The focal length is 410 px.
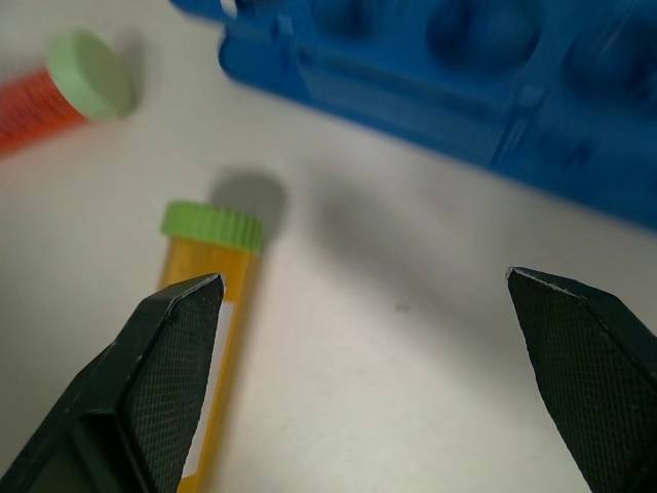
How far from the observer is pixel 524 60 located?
10.8 centimetres

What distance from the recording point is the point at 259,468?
150 millimetres

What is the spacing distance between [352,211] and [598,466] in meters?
0.110

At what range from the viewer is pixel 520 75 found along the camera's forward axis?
0.344 feet

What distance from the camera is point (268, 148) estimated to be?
0.170 m

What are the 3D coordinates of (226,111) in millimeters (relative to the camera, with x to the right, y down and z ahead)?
(-42, -57, 177)

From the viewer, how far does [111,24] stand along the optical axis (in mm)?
195

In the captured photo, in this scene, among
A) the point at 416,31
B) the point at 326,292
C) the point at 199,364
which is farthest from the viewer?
the point at 326,292

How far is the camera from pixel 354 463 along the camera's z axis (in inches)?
5.63

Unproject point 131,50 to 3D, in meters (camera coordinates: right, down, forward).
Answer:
(-0.090, -0.090, 0.191)

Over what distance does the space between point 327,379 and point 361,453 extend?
2.8 centimetres

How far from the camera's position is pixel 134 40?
191 mm

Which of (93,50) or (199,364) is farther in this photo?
(93,50)

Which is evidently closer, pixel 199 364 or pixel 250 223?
pixel 199 364

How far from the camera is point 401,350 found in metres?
0.145

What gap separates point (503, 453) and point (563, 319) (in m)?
0.072

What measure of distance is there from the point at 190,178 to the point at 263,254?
48 millimetres

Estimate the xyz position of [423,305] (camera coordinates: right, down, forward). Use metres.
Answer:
(0.036, 0.023, 0.146)

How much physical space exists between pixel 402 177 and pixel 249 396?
103 mm

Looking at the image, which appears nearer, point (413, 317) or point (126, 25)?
point (413, 317)

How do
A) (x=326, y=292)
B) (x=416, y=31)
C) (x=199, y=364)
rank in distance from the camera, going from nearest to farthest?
(x=199, y=364), (x=416, y=31), (x=326, y=292)

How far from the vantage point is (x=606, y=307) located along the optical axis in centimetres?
7.1

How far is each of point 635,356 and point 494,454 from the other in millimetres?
84
